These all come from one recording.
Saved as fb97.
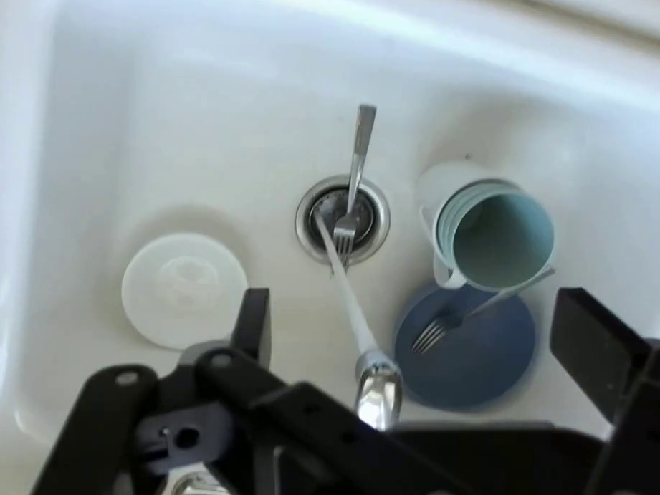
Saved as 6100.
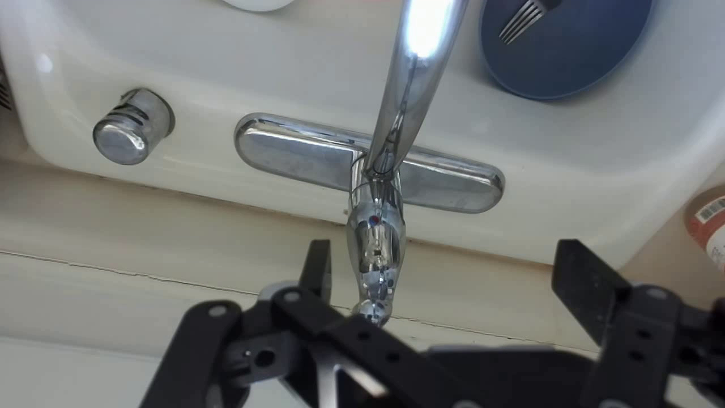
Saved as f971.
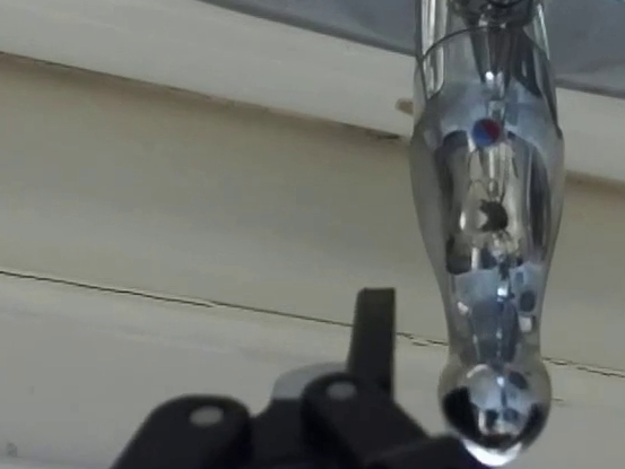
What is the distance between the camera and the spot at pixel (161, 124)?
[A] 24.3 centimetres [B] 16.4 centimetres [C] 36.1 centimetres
[C]
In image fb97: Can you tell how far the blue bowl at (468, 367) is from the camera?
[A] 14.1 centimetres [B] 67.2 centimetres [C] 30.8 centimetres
[B]
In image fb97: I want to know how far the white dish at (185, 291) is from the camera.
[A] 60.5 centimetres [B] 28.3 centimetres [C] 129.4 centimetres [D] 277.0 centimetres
[A]
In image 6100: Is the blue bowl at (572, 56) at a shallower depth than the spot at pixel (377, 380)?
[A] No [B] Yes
[A]
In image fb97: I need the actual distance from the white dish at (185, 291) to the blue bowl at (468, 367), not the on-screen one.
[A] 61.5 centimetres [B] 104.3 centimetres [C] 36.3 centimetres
[C]
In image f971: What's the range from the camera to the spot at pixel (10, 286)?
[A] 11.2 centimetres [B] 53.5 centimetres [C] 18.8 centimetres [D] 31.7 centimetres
[D]
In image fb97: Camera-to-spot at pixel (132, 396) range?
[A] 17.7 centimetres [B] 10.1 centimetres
[B]
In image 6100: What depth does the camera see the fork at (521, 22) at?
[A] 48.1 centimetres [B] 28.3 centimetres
[A]
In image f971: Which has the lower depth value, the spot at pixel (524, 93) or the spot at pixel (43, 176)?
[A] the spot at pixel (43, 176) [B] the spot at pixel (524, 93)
[B]
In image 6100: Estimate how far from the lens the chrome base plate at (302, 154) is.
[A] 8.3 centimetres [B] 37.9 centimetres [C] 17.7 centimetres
[B]
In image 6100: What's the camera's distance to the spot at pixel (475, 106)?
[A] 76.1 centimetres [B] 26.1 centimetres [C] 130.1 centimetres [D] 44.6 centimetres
[D]
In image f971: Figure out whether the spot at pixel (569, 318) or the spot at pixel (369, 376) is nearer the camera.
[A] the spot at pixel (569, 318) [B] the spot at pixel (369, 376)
[B]
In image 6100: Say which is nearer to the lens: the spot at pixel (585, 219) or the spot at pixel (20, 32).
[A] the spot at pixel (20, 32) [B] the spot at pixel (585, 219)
[A]
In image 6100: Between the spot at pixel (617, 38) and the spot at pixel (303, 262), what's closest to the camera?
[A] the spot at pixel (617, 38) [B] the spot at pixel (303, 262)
[B]
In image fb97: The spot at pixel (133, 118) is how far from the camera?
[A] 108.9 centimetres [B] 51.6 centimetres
[B]
